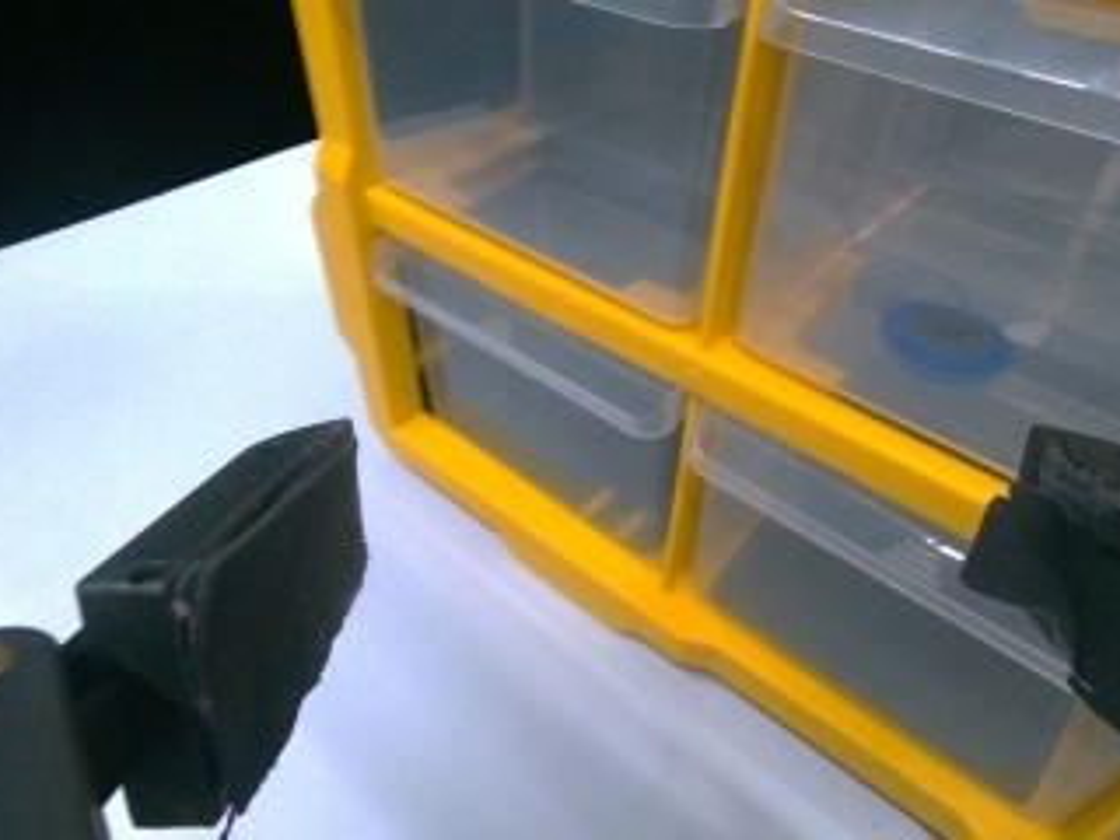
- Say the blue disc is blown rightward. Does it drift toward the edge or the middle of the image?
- The edge.
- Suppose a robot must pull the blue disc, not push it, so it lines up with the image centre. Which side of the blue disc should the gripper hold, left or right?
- Left.
